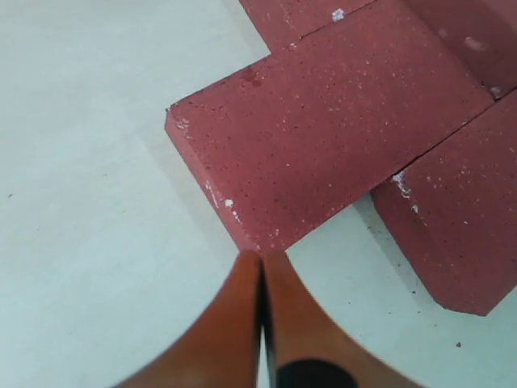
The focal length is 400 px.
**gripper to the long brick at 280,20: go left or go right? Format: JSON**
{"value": "right"}

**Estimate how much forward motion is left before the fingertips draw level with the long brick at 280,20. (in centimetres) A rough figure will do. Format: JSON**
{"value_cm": 22}

